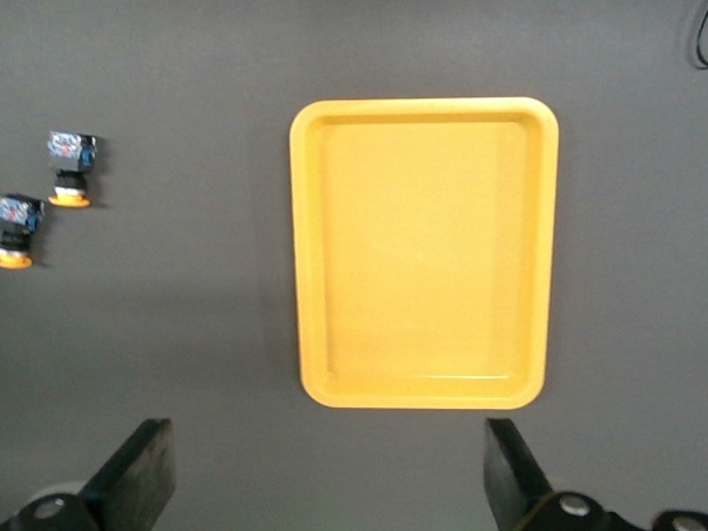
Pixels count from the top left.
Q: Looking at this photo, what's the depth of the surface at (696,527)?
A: 9.5 cm
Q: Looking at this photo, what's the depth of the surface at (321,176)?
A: 56.6 cm
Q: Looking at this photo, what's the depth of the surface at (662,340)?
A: 59.1 cm
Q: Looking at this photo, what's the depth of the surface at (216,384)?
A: 64.5 cm
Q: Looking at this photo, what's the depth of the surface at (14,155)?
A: 59.4 cm
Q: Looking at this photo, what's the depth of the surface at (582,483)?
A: 64.3 cm
